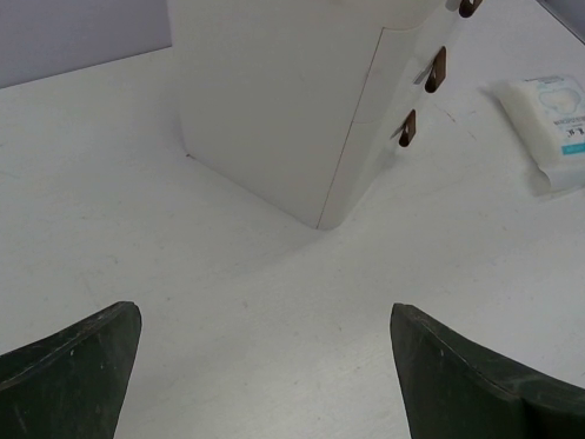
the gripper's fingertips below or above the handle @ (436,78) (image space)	below
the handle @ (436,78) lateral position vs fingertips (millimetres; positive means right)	143
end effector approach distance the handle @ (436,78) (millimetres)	306
